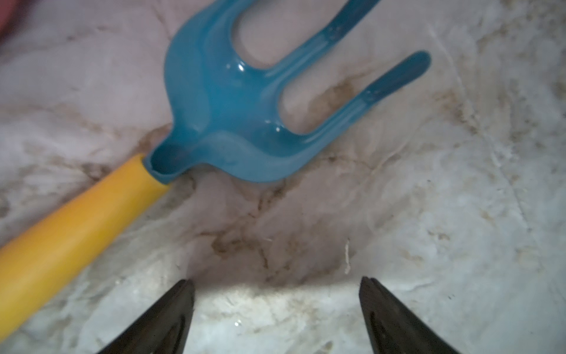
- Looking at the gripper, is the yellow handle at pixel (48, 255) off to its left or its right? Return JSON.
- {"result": "left"}
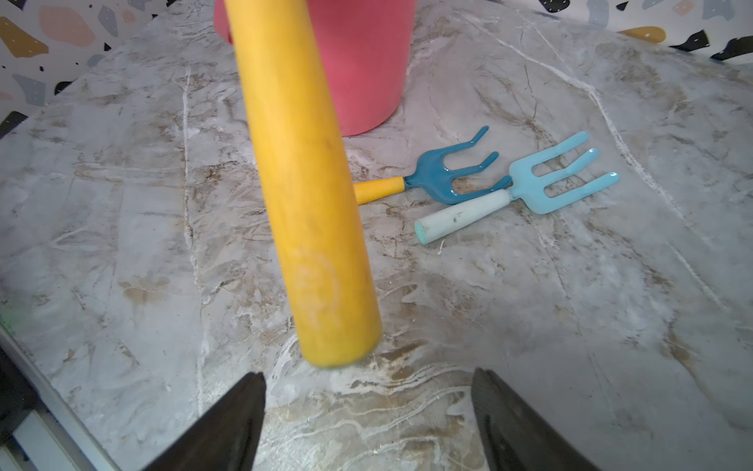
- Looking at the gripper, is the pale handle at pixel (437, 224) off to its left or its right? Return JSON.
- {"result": "right"}
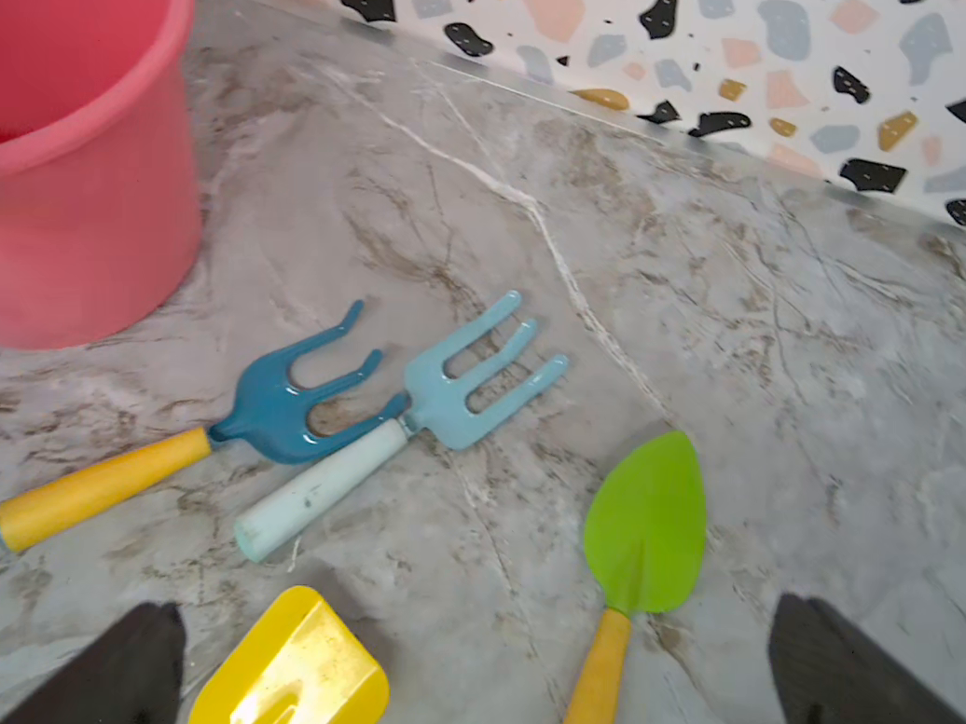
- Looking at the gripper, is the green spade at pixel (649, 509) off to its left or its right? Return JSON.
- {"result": "right"}
